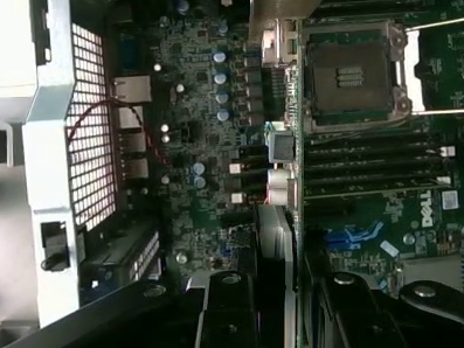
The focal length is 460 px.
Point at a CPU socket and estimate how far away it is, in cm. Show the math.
Position in the image: (354, 78)
Edge pixels: (353, 24), (358, 128)
Span in the image = sqrt((358 - 353)^2 + (128 - 24)^2) = 104 px
Actual span ≈ 7.5 cm
Distance = focal length * actual span / span in the image = 460 * 7.5 / 104 = 33.2 cm
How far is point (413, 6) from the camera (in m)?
0.330
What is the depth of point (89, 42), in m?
0.269
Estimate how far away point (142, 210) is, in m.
0.316
